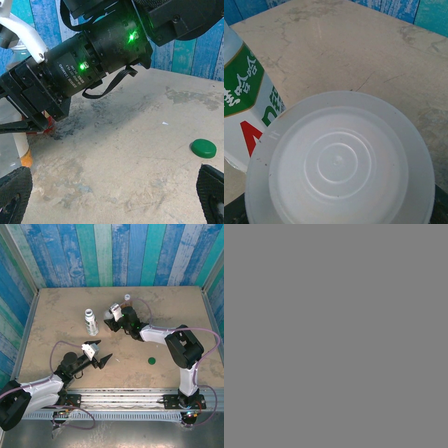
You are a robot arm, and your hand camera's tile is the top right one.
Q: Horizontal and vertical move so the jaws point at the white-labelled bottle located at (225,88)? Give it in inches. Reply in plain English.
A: The alignment correction needed for the white-labelled bottle located at (225,88) in the gripper frame is 2.5 inches left and 1.6 inches up.
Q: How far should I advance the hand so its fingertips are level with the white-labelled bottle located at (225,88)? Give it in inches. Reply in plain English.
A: Along the gripper's pointing direction, the white-labelled bottle located at (225,88) lies ahead of the fingertips by 0.7 inches.
